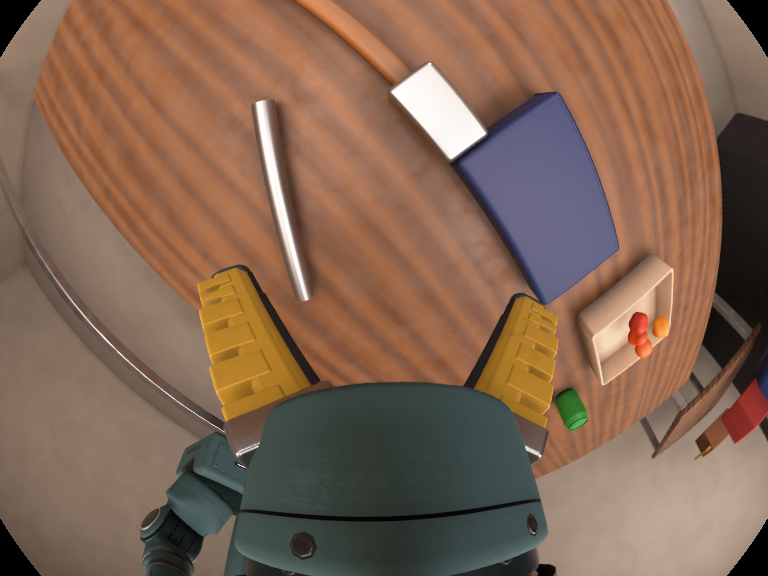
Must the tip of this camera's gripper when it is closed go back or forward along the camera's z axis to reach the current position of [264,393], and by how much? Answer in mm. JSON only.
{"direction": "back", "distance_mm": 62}

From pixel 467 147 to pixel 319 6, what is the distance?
8.15 inches

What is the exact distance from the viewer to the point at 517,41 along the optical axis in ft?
0.592

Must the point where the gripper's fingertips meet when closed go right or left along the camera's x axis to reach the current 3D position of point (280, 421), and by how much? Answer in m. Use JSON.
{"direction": "left", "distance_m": 0.019}

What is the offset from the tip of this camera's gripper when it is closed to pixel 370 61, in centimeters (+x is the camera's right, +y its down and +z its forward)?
(-1.2, -22.1, 7.3)

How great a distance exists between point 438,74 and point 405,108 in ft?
0.144

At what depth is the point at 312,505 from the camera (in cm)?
2.8

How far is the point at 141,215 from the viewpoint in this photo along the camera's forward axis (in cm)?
28.4

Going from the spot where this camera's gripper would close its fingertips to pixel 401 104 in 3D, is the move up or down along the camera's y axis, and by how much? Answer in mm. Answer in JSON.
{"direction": "up", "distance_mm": 164}

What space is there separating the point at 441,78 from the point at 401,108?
4.5cm

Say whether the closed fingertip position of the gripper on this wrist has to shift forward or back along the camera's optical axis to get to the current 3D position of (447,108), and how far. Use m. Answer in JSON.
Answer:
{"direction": "forward", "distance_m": 0.074}

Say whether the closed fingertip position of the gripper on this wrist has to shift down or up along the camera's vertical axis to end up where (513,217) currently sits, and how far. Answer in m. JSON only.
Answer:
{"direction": "up", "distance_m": 0.080}

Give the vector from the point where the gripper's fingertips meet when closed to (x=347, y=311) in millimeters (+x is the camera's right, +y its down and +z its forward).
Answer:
(-50, 24, 253)

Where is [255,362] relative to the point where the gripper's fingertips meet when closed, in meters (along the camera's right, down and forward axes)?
(-0.033, 0.011, -0.055)

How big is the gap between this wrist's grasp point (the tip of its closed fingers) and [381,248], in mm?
210

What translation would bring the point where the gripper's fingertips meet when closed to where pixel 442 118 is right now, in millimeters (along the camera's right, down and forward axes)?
(51, -154, 79)

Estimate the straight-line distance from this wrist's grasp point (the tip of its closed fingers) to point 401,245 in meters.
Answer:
0.210

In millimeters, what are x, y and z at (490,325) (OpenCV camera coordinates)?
(161, 57, 384)

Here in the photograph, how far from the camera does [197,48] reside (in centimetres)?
17.3

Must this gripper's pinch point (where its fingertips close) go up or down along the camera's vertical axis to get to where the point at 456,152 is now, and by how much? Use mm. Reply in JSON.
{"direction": "up", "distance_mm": 129}
